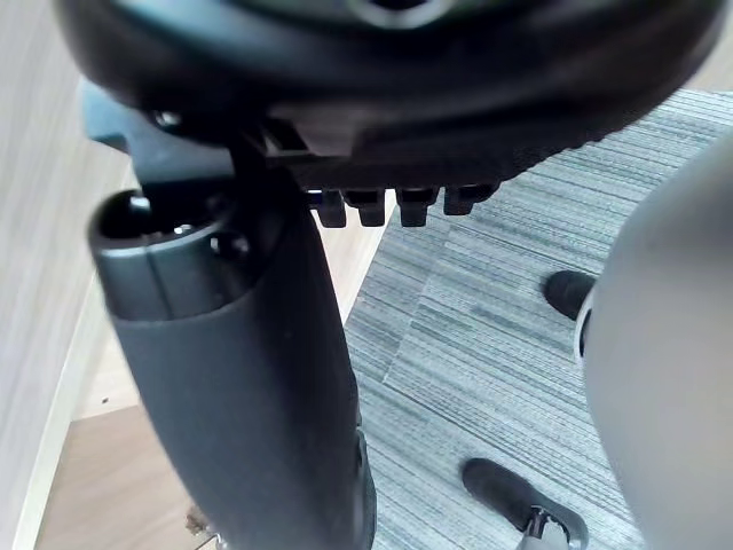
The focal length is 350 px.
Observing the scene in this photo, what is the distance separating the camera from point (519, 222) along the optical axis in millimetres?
568

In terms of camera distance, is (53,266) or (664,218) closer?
(664,218)

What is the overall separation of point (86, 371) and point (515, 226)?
57.2 cm

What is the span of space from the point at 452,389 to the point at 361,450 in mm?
538

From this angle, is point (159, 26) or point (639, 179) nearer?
point (159, 26)

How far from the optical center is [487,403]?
57.1 centimetres

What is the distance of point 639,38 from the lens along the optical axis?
4.4cm

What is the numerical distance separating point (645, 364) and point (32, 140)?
1.429 feet

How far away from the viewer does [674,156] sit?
501 mm

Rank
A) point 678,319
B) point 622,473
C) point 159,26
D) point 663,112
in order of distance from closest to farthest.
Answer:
1. point 159,26
2. point 678,319
3. point 622,473
4. point 663,112

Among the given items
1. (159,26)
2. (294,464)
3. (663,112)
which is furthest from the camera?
(663,112)

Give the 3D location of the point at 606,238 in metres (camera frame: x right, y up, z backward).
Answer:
(0.352, 0.059, -0.523)

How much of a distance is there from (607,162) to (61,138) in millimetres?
662

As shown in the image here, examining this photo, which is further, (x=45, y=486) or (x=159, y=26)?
(x=45, y=486)

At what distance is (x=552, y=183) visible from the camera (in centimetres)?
55.5

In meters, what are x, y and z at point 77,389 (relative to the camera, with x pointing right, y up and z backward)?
(-0.228, -0.085, -0.262)

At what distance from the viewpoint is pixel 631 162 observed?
51.9 cm

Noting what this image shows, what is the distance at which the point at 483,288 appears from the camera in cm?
58.2

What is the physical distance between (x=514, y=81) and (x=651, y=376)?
0.373 feet

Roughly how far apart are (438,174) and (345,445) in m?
0.062

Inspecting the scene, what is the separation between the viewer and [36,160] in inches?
10.91

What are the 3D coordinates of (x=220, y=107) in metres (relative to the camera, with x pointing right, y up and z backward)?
(-0.021, 0.023, -0.047)

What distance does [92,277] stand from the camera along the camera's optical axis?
24.3cm
